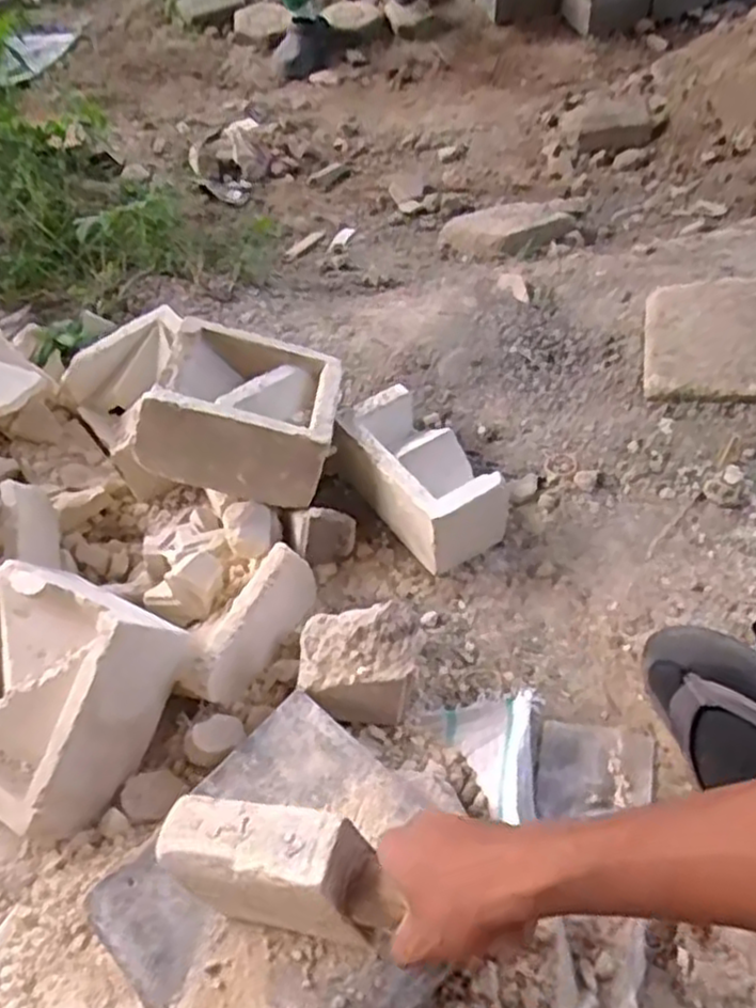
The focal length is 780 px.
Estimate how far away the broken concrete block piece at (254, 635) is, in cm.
79.1
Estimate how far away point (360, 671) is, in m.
0.70
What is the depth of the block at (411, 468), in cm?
90.2
